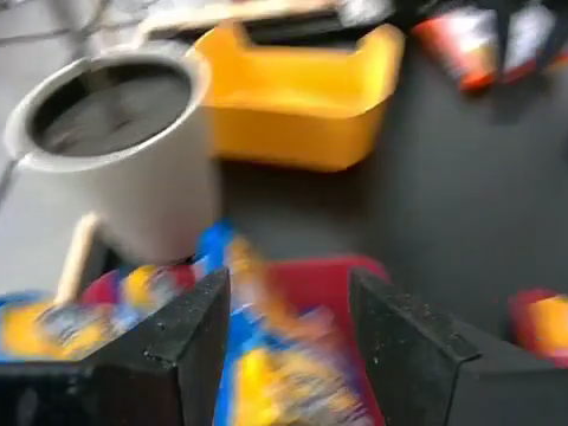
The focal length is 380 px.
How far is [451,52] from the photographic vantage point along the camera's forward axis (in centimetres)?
47.2

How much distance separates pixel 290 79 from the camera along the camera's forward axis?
1.473ft

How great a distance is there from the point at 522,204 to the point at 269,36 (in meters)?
0.385

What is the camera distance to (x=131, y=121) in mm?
255

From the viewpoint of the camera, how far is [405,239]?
1.073 ft

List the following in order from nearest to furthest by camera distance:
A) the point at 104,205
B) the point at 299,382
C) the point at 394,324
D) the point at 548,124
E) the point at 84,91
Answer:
the point at 394,324 → the point at 299,382 → the point at 104,205 → the point at 84,91 → the point at 548,124

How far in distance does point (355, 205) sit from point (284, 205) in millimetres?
64

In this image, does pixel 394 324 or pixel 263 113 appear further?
pixel 263 113

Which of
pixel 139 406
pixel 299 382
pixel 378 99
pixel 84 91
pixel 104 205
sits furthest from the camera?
pixel 378 99

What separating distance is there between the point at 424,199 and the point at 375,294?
0.936 ft

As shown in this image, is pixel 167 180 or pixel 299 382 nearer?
pixel 299 382

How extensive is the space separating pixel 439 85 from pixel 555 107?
0.378 feet

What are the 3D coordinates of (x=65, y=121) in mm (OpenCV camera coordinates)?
(-154, -65, 258)

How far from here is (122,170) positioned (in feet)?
0.679

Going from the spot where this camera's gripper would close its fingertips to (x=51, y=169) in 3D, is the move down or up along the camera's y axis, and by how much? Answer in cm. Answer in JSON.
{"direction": "up", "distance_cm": 4.4}

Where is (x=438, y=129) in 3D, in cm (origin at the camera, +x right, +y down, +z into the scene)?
(15.8, -8.6, 40.8)

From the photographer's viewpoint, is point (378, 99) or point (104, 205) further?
point (378, 99)

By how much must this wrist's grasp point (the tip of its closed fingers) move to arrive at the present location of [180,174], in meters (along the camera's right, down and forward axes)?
(-0.068, -0.045, 0.132)

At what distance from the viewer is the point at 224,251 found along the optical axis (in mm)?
219

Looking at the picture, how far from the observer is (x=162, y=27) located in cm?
58.2

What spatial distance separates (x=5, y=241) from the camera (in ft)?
4.647

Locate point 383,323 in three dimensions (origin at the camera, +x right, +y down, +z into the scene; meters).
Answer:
(0.021, 0.024, 0.084)

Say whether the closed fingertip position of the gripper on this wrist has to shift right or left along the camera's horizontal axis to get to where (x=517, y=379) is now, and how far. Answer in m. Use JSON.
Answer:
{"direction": "right", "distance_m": 0.027}

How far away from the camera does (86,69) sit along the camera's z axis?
0.232m

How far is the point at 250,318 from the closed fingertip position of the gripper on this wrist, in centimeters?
8.4

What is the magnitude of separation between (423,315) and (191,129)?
0.189m

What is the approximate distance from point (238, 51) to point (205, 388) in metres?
0.427
